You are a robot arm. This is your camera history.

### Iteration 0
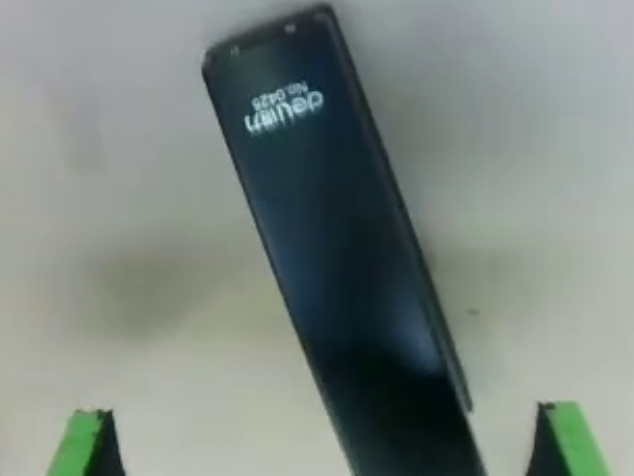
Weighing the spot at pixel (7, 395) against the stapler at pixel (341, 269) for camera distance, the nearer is the stapler at pixel (341, 269).
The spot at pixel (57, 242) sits 19.7 centimeters from the camera.
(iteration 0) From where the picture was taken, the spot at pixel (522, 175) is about 19.1 centimeters away.
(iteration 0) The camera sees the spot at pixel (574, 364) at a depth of 21.1 centimeters.

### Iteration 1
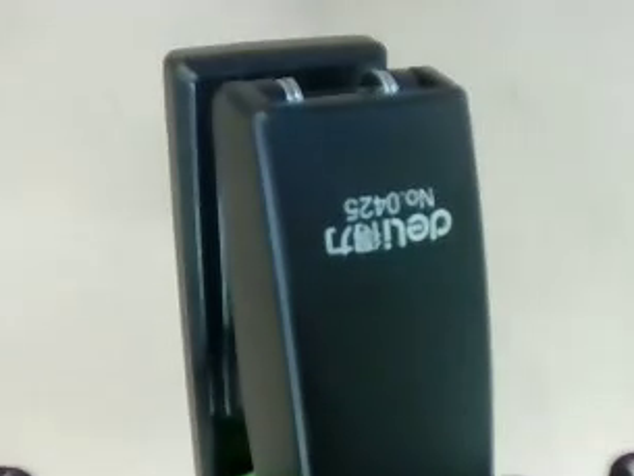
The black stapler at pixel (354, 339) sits 9.1 centimeters from the camera.
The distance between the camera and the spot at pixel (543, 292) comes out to 26.8 centimeters.
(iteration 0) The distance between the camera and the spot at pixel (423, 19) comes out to 17.7 centimeters.
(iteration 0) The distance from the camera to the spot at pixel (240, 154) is 14.7 centimeters.
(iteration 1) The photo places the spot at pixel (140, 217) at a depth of 25.0 centimeters.
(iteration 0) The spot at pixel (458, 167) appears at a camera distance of 19.0 centimeters.
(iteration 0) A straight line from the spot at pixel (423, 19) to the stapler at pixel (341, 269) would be 7.0 centimeters long.
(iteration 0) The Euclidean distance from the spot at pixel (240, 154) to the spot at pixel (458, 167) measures 6.7 centimeters.
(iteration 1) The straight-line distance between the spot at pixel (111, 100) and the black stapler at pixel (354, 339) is 16.6 centimeters.
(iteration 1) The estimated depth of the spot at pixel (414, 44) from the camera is 22.3 centimeters.
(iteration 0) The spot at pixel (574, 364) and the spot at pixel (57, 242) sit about 15.3 centimeters from each other.
